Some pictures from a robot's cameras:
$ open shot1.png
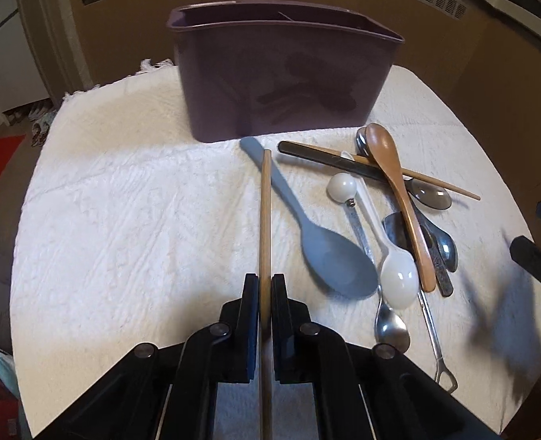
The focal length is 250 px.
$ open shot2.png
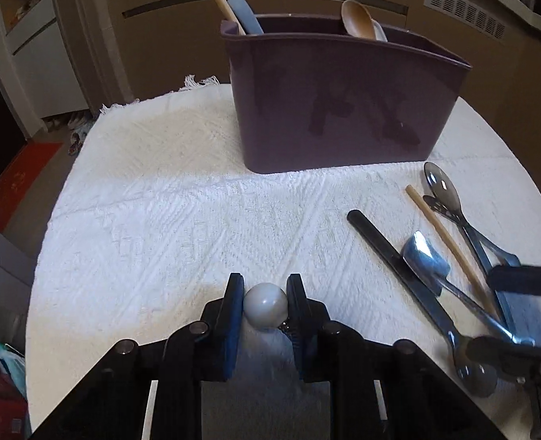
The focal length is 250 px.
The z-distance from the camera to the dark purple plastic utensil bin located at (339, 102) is 14.0 cm.
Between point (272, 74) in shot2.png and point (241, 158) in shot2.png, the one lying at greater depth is point (241, 158) in shot2.png.
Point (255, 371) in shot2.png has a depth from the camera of 11.1 cm.
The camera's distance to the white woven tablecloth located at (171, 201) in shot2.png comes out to 17.3 cm.
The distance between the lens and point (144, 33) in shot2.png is 57.7 cm.
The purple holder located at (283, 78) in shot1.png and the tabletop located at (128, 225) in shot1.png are 15.9 cm apart.
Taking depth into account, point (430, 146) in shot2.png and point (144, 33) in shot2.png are 90.5 cm apart.
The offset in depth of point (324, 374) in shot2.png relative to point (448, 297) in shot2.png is -5.8 cm.
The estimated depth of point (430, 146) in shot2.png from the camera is 18.4 cm.
